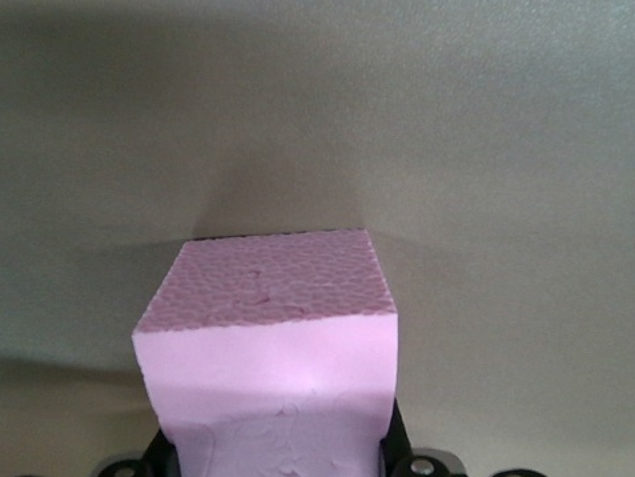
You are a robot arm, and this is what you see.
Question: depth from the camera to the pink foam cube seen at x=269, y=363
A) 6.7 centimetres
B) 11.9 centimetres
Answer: B

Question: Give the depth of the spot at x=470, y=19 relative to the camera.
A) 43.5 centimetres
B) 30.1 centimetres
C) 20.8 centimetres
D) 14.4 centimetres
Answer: D

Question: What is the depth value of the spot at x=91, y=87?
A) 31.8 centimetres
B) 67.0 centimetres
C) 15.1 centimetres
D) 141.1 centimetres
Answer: C

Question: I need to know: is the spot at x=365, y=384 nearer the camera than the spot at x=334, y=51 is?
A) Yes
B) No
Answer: A

